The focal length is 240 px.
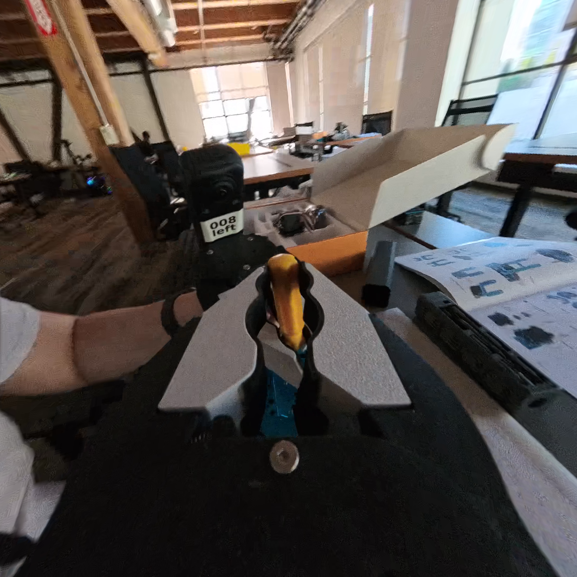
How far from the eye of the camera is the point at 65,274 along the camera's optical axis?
2.46 meters

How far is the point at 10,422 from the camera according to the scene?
0.769 ft

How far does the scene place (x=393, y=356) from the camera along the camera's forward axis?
0.08m

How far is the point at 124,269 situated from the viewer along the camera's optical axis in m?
2.39

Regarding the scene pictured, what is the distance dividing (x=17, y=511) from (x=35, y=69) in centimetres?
836.5

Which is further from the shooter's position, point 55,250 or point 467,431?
point 55,250

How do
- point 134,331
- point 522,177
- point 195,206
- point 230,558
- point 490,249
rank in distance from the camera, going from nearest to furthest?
point 230,558
point 195,206
point 134,331
point 490,249
point 522,177

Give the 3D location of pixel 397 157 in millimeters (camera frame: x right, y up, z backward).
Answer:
(331, 400, -737)

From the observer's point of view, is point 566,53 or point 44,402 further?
point 566,53

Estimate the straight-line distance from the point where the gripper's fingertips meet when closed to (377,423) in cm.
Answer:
10.7

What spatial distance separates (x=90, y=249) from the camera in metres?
3.04

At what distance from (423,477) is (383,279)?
37.9cm

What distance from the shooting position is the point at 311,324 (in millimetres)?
105

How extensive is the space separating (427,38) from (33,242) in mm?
6378

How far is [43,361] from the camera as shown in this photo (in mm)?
294

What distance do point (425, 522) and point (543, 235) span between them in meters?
2.86

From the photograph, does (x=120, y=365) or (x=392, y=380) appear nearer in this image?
(x=392, y=380)

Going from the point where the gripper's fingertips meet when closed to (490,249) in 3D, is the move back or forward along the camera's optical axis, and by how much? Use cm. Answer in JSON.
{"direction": "forward", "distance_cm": 35.0}

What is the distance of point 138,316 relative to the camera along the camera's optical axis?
1.059 ft

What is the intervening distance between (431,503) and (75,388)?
449 mm

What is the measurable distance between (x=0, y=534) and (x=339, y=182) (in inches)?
32.96

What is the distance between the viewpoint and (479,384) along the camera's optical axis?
10.76 inches

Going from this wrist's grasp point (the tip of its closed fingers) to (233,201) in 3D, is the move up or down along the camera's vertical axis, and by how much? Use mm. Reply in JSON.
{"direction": "up", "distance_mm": 58}

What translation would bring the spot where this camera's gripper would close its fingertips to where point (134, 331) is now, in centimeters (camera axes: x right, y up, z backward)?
(-20.0, -7.0, -16.4)

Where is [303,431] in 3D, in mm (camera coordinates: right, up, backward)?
(12, -107, -181)

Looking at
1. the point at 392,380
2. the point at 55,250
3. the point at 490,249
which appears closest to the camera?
the point at 392,380

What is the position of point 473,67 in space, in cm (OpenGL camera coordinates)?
(246.8, 295.4, -323.5)
